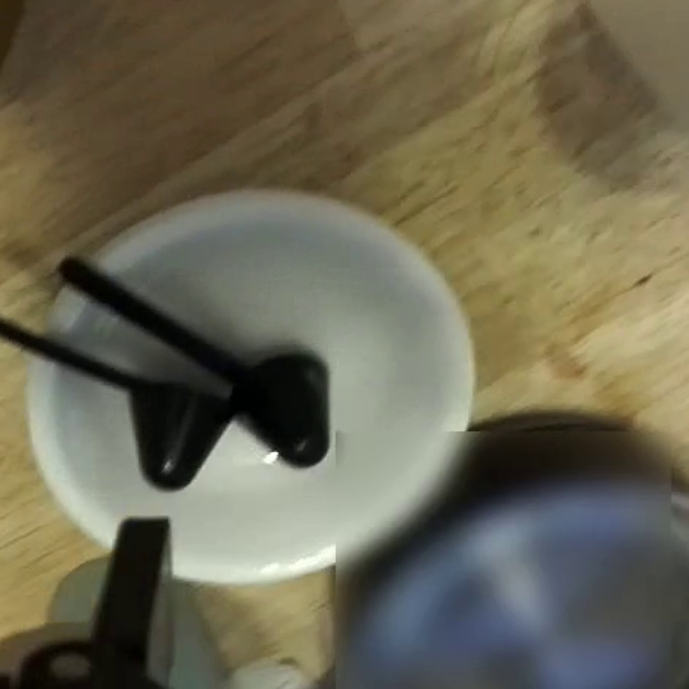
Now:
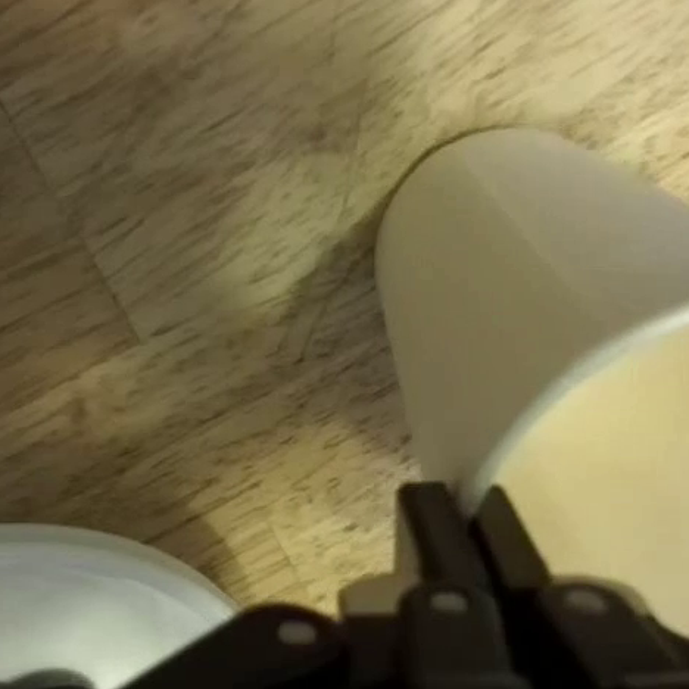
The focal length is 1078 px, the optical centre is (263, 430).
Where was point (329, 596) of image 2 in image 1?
[519, 296]
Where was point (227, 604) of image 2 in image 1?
[434, 269]
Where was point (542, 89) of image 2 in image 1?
out of view
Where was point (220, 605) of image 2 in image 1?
[428, 269]
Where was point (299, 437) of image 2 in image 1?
[492, 145]
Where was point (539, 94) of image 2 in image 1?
out of view
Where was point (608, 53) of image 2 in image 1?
out of view
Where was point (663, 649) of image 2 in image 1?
on the gripper
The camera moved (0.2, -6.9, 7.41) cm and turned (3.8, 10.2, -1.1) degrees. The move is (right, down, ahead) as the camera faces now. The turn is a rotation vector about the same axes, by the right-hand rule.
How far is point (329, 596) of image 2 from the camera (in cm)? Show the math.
Match in image 1: (519, 296)
Lens distortion: small
Corrected for the turn = (519, 296) rotated by (-3.8, -10.2, 1.1) degrees = (323, 374)
Disparity in y = 374 - 596 = -222 px
Pixels from centre = 374 - 430 = -56 px
Depth = (focal length * move down - pixels from centre * move ahead) / disparity = (1078 * (-6.9) - (-56) * 7.41) / (-222) = (-7438.2 - (-414.96)) / (-222) = -7023.24 / (-222) = 31.6 cm
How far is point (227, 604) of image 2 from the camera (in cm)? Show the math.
Match in image 1: (434, 269)
Lens distortion: small
Corrected for the turn = (434, 269) rotated by (-3.8, -10.2, 1.1) degrees = (242, 345)
Disparity in y = 345 - 604 = -259 px
Pixels from centre = 345 - 430 = -85 px
Depth = (focal length * move down - pixels from centre * move ahead) / disparity = (1078 * (-6.9) - (-85) * 7.41) / (-259) = (-7438.2 - (-629.85)) / (-259) = -6808.35 / (-259) = 26.3 cm
